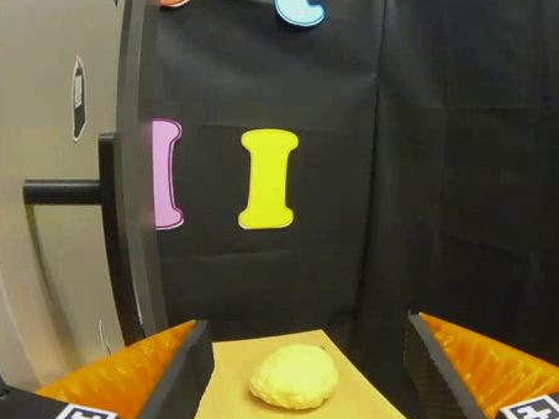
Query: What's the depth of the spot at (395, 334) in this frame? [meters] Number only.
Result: 1.086
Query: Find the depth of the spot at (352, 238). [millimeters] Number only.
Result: 1183
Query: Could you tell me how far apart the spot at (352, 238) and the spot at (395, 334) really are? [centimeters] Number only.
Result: 35.7
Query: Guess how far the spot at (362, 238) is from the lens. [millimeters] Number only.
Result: 1193
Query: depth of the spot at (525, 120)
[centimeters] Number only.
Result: 66.3
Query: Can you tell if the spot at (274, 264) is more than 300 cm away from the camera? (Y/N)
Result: N
